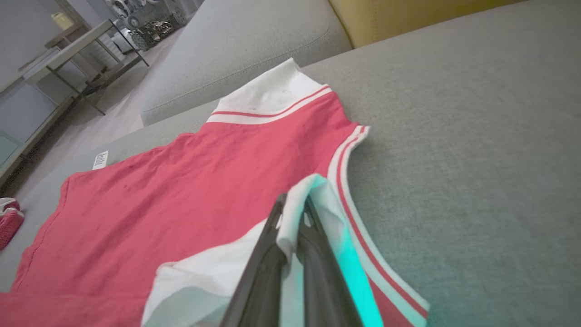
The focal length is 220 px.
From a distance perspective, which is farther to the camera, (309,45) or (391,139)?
(309,45)

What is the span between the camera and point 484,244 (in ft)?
0.407

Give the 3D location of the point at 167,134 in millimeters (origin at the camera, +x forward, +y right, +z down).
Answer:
(340, -189, -73)

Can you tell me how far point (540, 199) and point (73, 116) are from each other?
10.393 ft

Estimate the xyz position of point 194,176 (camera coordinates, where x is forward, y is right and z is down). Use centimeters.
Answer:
(23.2, -10.0, -0.6)

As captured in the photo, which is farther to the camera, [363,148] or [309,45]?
[309,45]

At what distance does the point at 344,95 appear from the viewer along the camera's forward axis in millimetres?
240

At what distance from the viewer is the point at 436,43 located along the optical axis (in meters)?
0.250

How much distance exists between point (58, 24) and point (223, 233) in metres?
3.443

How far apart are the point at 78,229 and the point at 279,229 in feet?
1.038

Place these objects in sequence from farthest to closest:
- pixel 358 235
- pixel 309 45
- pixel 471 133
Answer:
pixel 309 45 > pixel 471 133 > pixel 358 235

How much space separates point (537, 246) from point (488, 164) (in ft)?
0.188

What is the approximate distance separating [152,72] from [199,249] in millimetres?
2401

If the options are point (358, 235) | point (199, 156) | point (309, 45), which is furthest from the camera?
point (309, 45)

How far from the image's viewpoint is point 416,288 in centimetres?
12.5

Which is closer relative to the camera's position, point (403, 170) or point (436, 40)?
point (403, 170)

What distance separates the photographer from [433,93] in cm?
20.0

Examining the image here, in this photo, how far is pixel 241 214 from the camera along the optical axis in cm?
17.9

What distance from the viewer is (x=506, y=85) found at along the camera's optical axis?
179mm

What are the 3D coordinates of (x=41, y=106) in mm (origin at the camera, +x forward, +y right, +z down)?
(1818, -2149, -657)

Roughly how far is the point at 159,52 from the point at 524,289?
302.8 cm

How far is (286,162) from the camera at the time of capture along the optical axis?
0.598ft

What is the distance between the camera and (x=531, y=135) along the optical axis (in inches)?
5.84
